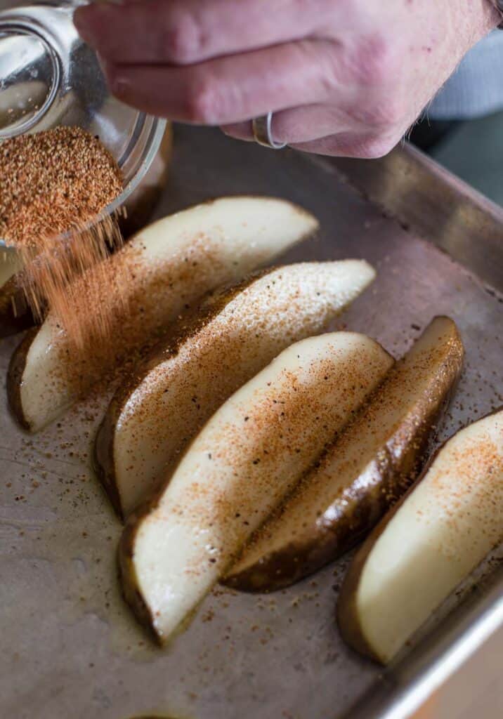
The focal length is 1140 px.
<question>Can I get the width of the potato wedge at (242, 472)?</question>
<answer>About 3.2 cm across.</answer>
<question>The potato wedge at (242, 472) is how far from the camera?</question>
<answer>The potato wedge at (242, 472) sits about 34.6 cm away.</answer>
